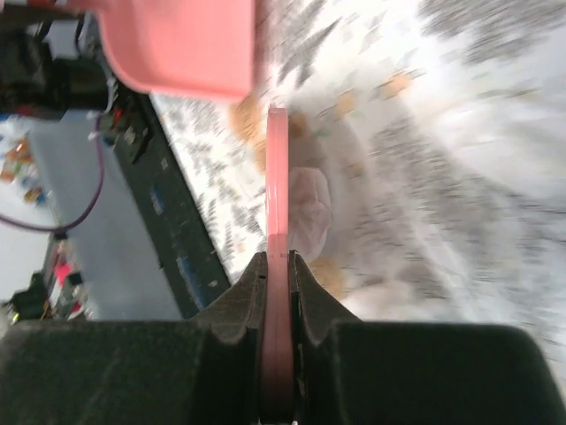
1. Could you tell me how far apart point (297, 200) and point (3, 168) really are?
2014 millimetres
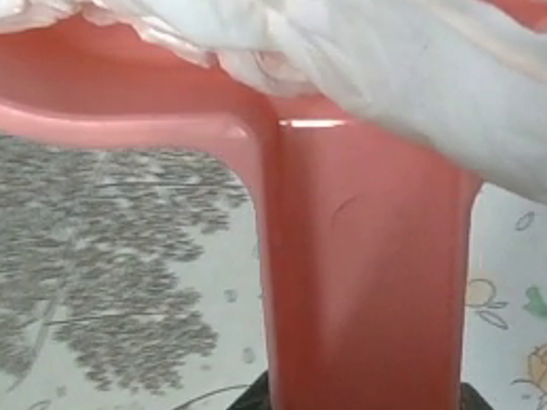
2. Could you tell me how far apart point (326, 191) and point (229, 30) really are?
23 millimetres
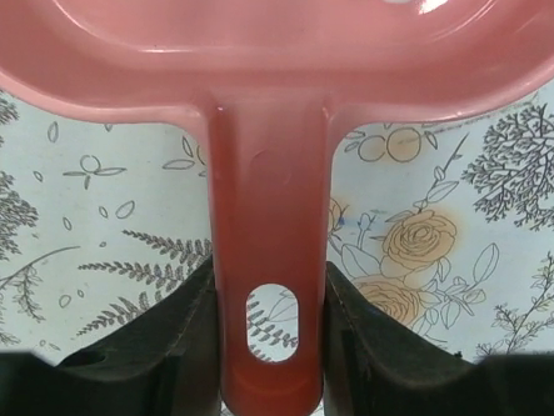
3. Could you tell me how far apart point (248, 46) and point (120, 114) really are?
44 millimetres
